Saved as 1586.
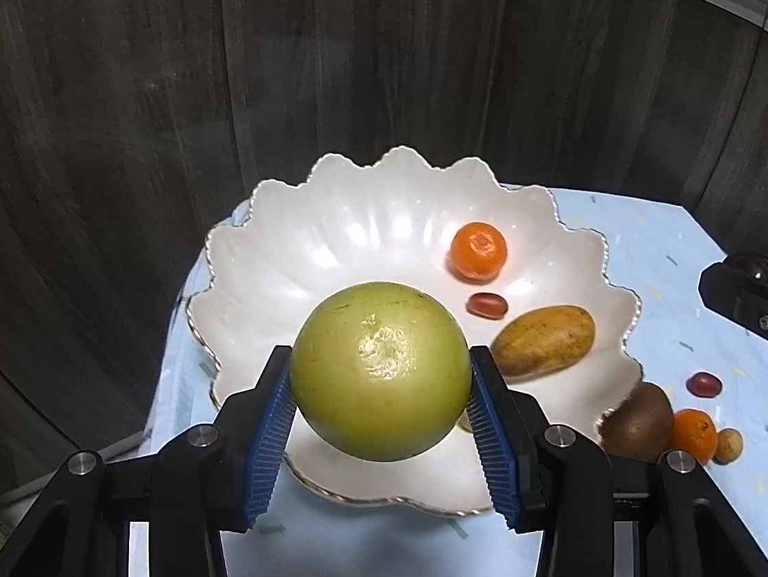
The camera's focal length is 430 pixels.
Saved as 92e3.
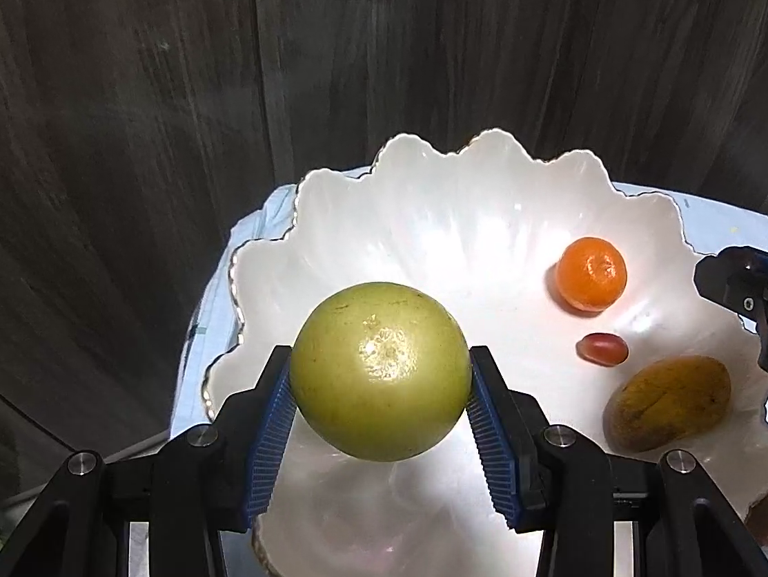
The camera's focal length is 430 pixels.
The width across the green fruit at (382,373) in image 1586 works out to 4.3 centimetres.
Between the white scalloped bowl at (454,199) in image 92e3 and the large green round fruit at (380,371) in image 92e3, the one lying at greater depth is the white scalloped bowl.
